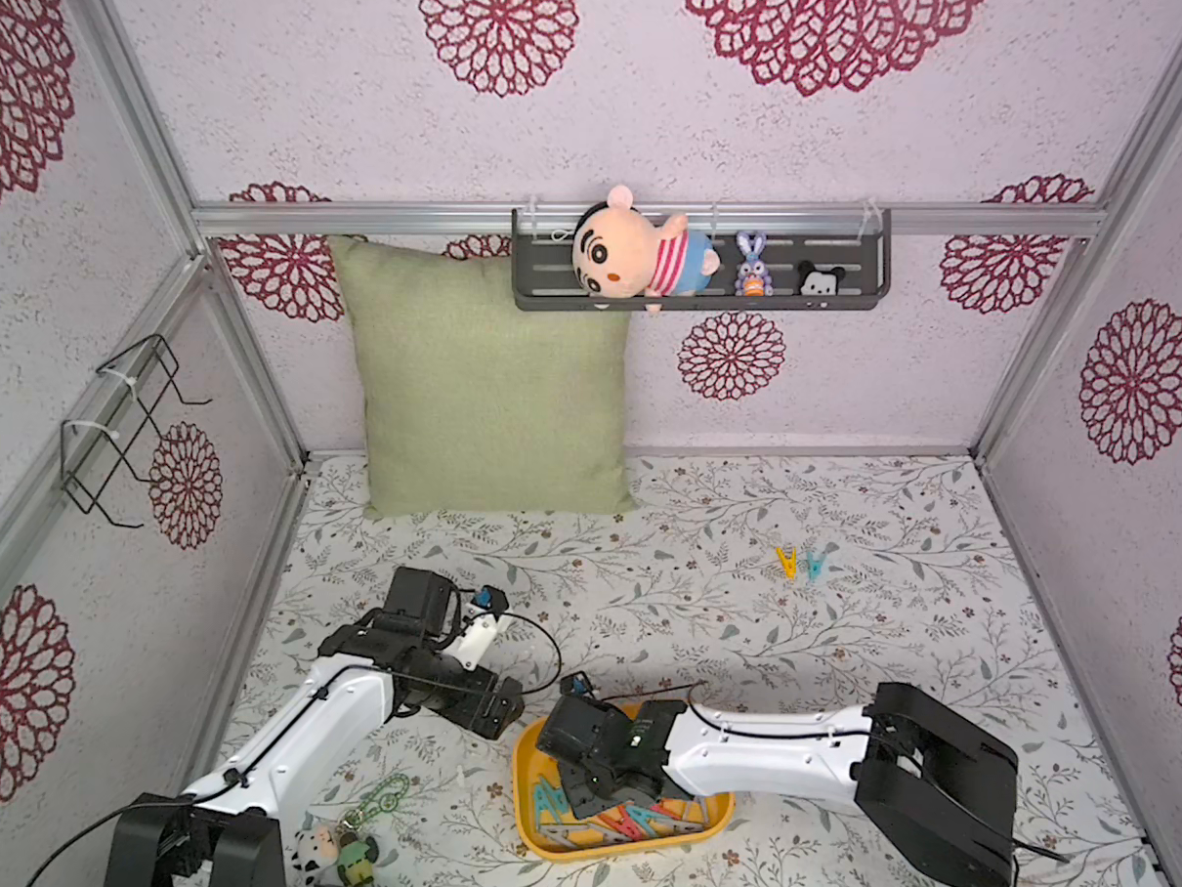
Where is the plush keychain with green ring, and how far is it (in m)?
(339, 842), 0.824 m
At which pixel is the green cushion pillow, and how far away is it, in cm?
(541, 391), 100.1 cm
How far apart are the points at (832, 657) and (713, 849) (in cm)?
30.9
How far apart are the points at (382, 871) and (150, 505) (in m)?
0.528
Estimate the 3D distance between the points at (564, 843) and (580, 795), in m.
0.098
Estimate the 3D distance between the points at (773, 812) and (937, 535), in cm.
52.5
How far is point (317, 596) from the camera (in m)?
1.067
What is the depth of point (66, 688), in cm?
76.5
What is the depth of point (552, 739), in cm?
68.7
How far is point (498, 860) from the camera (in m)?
0.829
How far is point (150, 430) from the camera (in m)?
0.846
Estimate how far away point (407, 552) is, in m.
1.109
